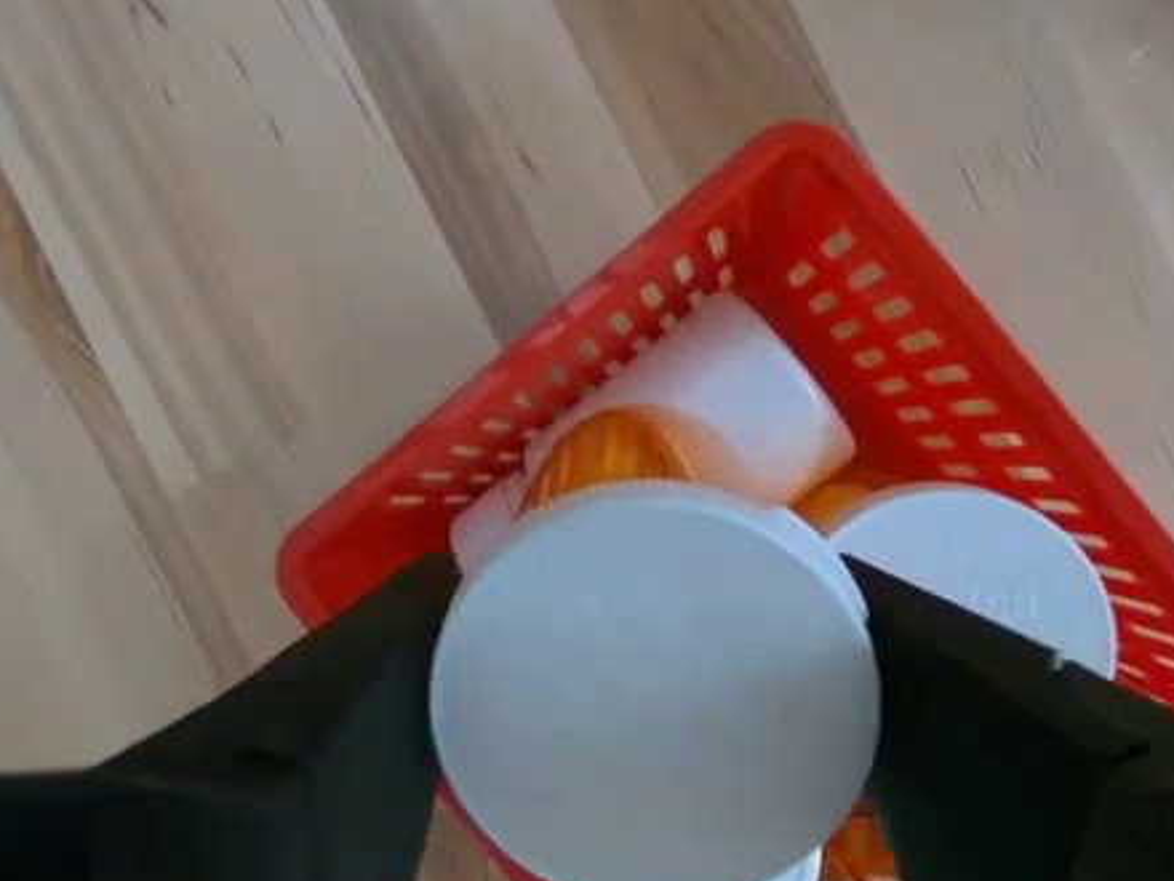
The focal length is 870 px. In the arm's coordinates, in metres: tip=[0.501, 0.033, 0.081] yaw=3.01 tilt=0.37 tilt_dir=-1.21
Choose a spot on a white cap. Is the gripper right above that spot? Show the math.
White cap: pixel (655, 687)
Going straight down, the gripper lands at: (649, 584)
Gap right in the image: about 0.003 m
Gap up in the image: about -0.004 m
Image right, in the arm's axes = (cos(yaw), sin(yaw)) = (cos(3.01), sin(3.01)) = (-0.991, 0.131)
Image up, in the arm's axes = (-sin(yaw), cos(yaw)) = (-0.131, -0.991)
Move = gap right * image right + gap up * image up = 0.003 * (-0.991, 0.131) + (-0.004) * (-0.131, -0.991) = (-0.002, 0.004) m
New position = tip + move = (0.501, 0.033) + (-0.002, 0.004) = (0.499, 0.037) m
Length of the move = sqrt((-0.002)^2 + 0.004^2) = 0.004 m
Lined up (within 0.02 m)? 0.004 < 0.02, so yes
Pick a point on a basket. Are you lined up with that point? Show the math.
Basket: pixel (785, 233)
Going straight down, the gripper lands at: (649, 584)
Gap right in the image: about 0.019 m
Gap up in the image: about 0.052 m
Image right, in the arm's axes = (cos(yaw), sin(yaw)) = (cos(3.01), sin(3.01)) = (-0.991, 0.131)
Image up, in the arm's axes = (-sin(yaw), cos(yaw)) = (-0.131, -0.991)
Move = gap right * image right + gap up * image up = 0.019 * (-0.991, 0.131) + 0.052 * (-0.131, -0.991) = (-0.026, -0.049) m
New position = tip + move = (0.501, 0.033) + (-0.026, -0.049) = (0.475, -0.016) m
Length of the move = sqrt((-0.026)^2 + (-0.049)^2) = 0.055 m
Lined up (within 0.02 m)? 0.055 >= 0.02, so no
